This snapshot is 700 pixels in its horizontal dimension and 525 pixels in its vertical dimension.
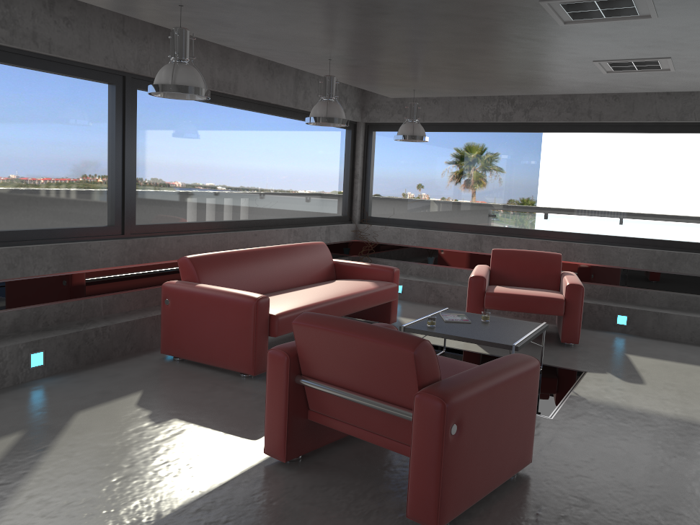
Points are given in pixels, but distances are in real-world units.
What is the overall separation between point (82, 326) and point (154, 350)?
0.71 m

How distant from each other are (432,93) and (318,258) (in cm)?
231

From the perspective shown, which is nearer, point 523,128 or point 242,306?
point 242,306

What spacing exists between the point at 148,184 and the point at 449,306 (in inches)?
166

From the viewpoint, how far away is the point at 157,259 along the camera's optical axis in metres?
6.17

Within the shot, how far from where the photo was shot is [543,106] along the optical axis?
8035 millimetres

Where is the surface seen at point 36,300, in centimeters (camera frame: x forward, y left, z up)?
(510, 250, -30)

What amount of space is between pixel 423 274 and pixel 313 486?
591 cm

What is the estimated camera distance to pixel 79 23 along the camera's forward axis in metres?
5.17

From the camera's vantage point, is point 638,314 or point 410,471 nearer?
point 410,471

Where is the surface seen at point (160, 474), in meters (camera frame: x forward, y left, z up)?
(3.41, 1.01, -1.12)

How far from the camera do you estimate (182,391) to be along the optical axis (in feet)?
15.5

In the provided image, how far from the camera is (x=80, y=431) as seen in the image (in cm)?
390

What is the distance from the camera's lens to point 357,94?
30.0ft

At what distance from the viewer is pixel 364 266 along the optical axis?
7.21 m

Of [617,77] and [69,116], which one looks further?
[617,77]

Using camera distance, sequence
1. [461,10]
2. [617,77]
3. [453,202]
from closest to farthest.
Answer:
1. [461,10]
2. [617,77]
3. [453,202]

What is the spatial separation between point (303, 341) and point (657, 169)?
5.96 metres

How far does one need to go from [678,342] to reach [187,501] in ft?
19.6

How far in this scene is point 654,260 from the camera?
7558mm

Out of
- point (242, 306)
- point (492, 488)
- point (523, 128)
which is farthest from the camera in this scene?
point (523, 128)

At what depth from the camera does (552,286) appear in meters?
7.31

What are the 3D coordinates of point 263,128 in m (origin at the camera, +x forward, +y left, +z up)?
(7.61, 1.03, 1.59)
